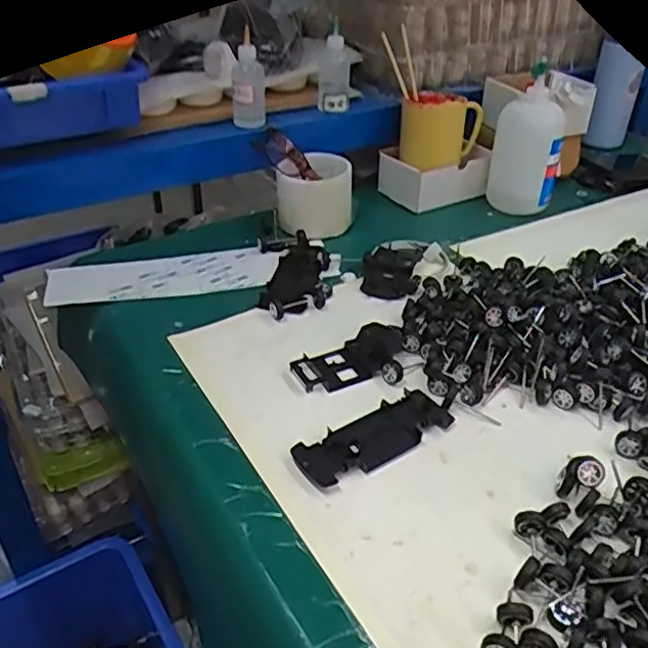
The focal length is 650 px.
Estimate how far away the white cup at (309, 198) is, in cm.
75.3
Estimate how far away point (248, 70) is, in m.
0.717
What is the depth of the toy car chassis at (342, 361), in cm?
56.1
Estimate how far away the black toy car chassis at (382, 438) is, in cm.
48.7
